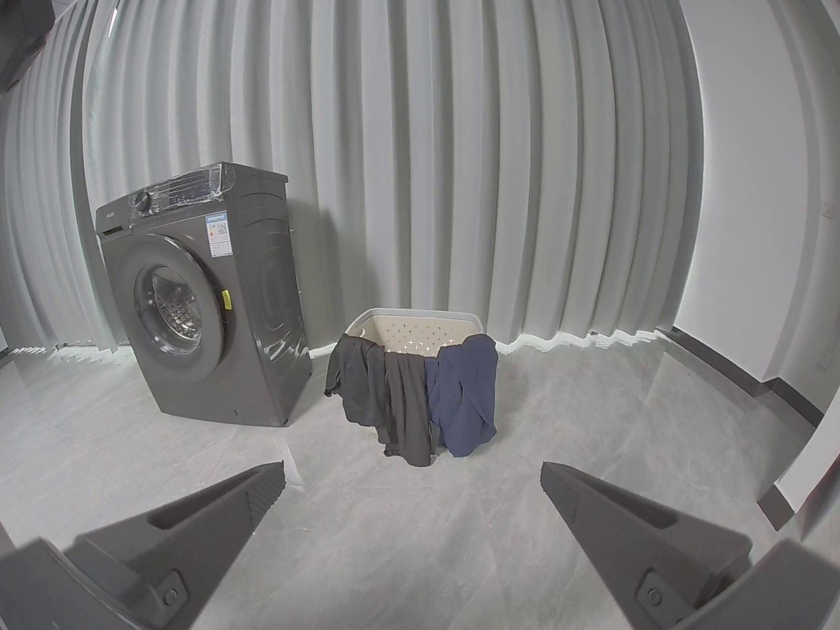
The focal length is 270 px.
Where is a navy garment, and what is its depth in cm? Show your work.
Pixel: (463, 393)
Endpoints: (428, 398), (495, 393)
Span in pixels = sqrt((495 - 428)^2 + (398 - 393)^2) = 67 px
True span ≈ 17.3 cm
Depth = focal length * true span / span in pixels = 270 * 17.3 / 67 = 69.7 cm
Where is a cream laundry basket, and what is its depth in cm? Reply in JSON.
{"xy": [416, 330], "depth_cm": 93.4}
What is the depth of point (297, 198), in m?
1.063
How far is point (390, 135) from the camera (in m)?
0.960
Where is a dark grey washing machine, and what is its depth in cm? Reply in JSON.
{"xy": [203, 295], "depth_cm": 62.7}
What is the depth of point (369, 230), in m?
1.198
